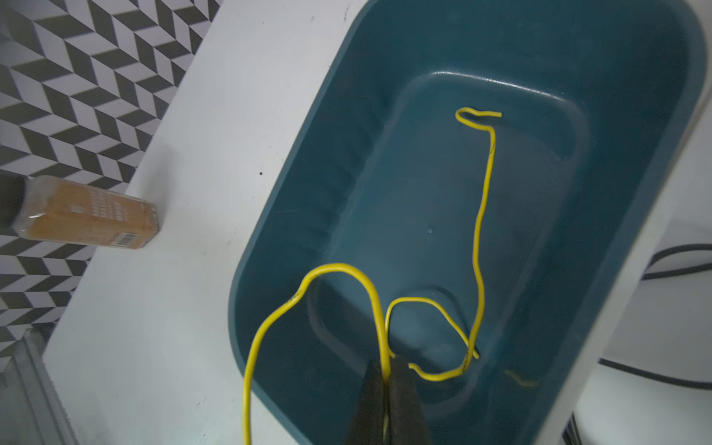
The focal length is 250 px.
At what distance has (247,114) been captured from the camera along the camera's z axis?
279mm

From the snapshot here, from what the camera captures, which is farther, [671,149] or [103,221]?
[103,221]

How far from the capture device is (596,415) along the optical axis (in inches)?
4.91

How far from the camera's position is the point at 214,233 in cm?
26.0

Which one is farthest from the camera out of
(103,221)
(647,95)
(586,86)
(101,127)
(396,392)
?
(101,127)

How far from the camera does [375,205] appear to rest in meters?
0.20

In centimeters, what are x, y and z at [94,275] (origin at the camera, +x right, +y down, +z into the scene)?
(-39.7, 5.9, 34.6)

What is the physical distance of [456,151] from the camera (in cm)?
18.3

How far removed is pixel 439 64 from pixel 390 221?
118 mm

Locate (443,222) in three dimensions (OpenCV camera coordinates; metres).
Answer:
(0.048, -0.005, 0.181)

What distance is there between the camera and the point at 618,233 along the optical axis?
0.09 metres

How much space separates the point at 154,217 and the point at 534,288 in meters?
0.39

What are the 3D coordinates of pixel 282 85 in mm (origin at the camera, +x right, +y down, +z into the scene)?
(-102, -145, 264)

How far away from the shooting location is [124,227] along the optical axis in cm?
26.3

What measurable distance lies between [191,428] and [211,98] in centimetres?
33.9

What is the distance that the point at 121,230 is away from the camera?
0.860ft

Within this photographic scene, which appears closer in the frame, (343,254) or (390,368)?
(390,368)

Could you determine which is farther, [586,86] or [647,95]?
[586,86]

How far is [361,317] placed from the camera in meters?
0.18

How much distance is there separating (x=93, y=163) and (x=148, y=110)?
93 millimetres

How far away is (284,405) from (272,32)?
35.1 cm

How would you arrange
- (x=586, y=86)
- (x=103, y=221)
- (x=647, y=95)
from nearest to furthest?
(x=647, y=95), (x=586, y=86), (x=103, y=221)

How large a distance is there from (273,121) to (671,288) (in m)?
0.32
